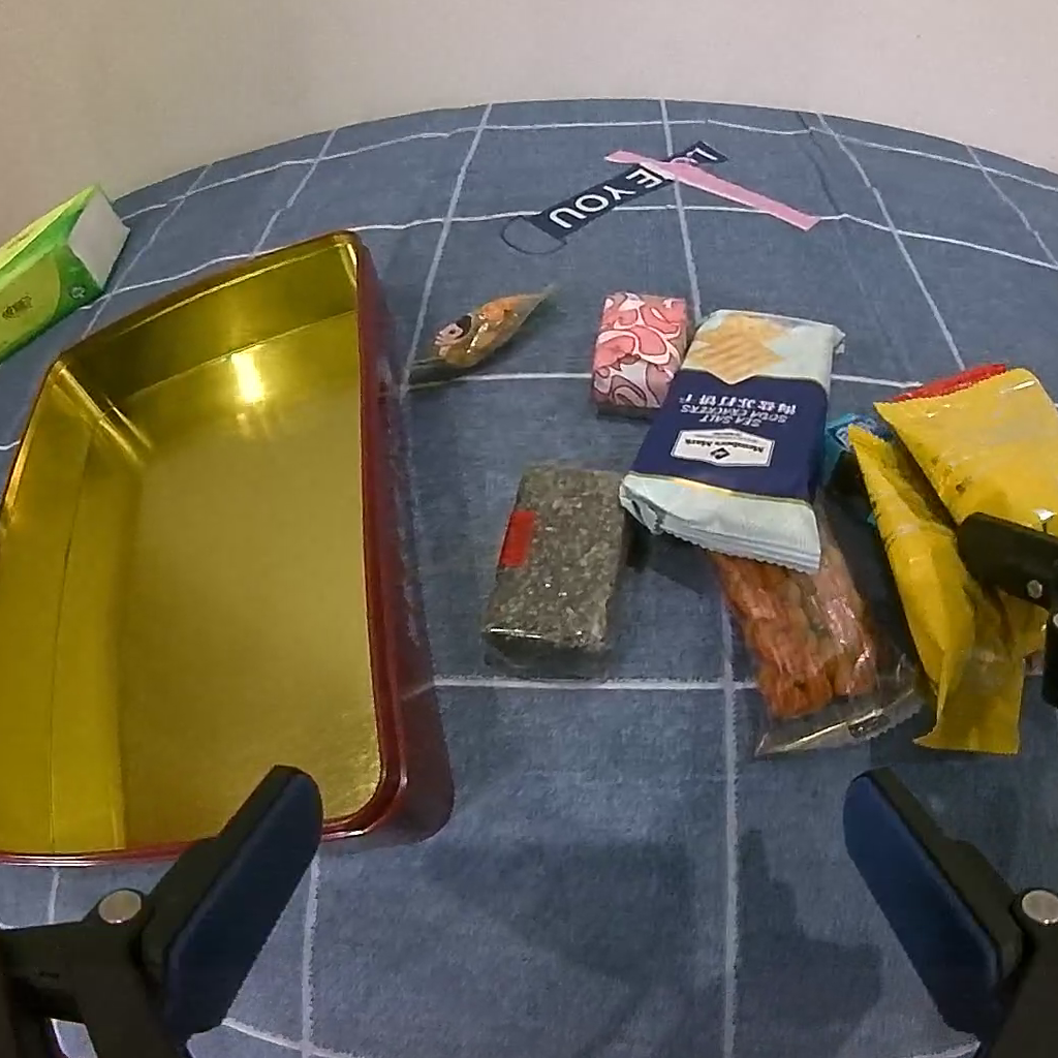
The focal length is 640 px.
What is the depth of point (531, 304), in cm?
24.5
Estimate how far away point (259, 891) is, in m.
0.078
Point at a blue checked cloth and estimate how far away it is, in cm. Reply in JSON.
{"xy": [634, 985], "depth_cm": 15.1}
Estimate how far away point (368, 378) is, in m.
0.189
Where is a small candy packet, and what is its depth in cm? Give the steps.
Location: (641, 341)
Endpoints: (593, 349), (682, 360)
Size in pixels = sqrt((682 - 593)**2 + (360 - 349)**2) = 90 px
Real size ~ 3.3 cm
Depth = focal length * real size / size in pixels = 640 * 3.3 / 90 = 23.5 cm
